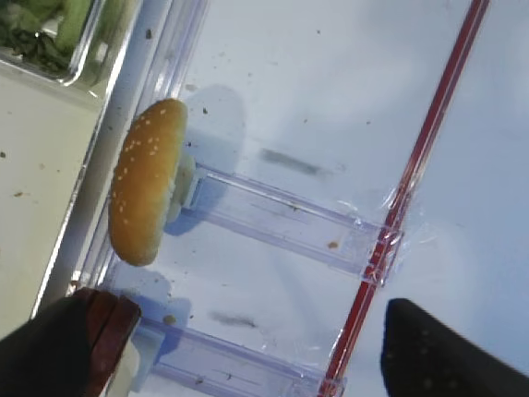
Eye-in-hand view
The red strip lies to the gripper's right.
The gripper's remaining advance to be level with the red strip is 182 millimetres.
